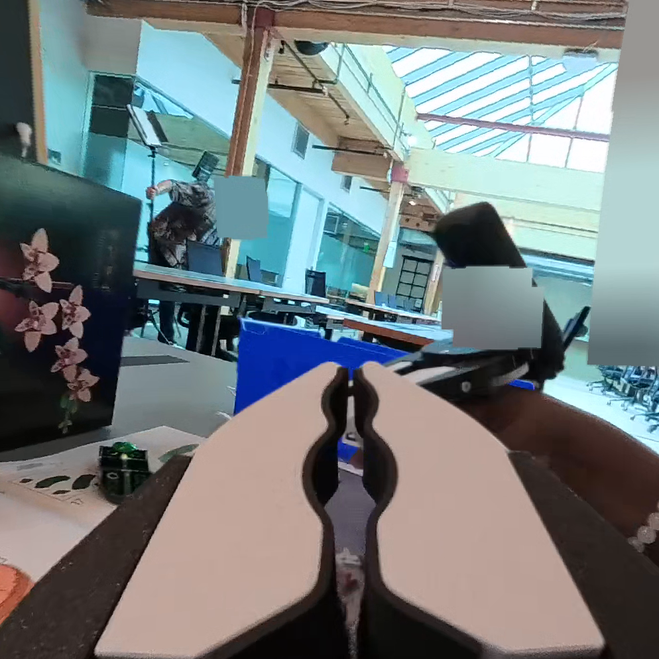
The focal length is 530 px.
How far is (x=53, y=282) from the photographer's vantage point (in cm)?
37.8

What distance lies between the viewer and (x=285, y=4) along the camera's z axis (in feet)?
15.873

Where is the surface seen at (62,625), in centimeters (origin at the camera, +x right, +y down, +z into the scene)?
(-3.4, 3.8, 6.4)

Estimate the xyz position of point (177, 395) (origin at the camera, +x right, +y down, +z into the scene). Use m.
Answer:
(-0.175, 0.084, 0.620)

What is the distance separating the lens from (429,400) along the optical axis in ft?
0.353

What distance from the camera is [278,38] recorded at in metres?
5.128

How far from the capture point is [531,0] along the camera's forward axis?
4166 millimetres

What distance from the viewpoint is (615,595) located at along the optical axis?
64 millimetres

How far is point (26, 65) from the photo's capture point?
1.628 feet

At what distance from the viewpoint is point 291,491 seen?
0.277ft

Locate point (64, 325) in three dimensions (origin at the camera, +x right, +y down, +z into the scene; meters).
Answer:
(-0.188, 0.002, 0.393)

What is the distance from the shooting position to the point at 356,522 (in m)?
0.343
